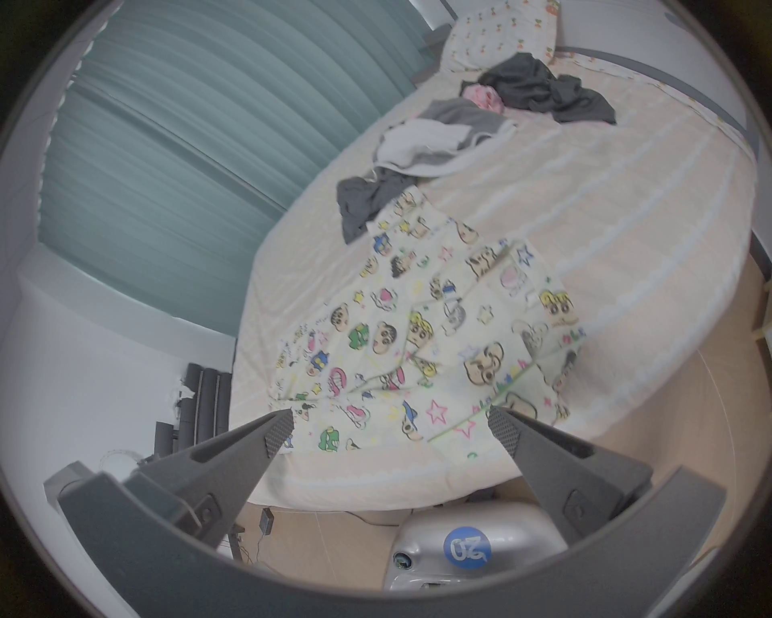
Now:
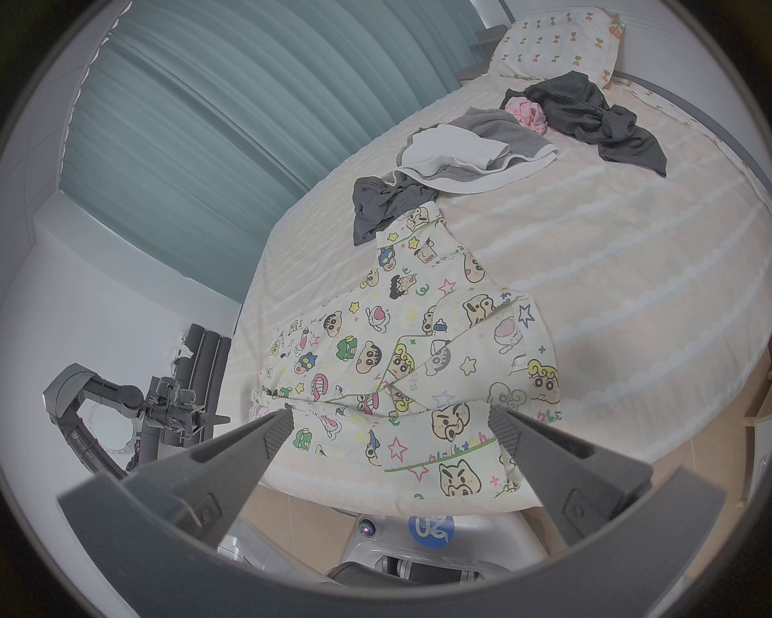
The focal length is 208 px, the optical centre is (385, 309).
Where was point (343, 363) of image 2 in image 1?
[358, 351]
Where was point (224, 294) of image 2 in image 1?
[216, 330]
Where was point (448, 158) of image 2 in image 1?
[421, 147]
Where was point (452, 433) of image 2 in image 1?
[490, 375]
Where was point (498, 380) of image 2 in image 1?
[517, 318]
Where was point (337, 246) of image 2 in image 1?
[329, 249]
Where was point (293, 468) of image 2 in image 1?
[324, 476]
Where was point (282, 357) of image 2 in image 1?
[292, 365]
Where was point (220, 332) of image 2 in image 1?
[219, 368]
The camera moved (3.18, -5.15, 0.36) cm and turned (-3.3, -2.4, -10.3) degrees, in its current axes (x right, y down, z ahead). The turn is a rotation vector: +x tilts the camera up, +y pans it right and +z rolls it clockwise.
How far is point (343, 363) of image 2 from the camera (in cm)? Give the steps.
In image 1: (358, 351)
Lens distortion: small
Corrected for the turn = (358, 351) rotated by (3.3, 2.4, 10.3) degrees = (361, 334)
Disparity in y = 334 − 363 = -29 px
Pixels from centre = 334 − 309 = 25 px
Depth = (focal length × move down − pixels from centre × move ahead) / disparity = (208 × (-5.15) − 25 × 0.36) / (-29) = (-1071.2 − 9) / (-29) = -1080.2 / (-29) = 37.2 cm
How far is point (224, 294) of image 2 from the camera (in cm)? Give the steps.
In image 1: (216, 330)
Lens distortion: too large to triangulate
Estimated depth ≈ 200.3 cm
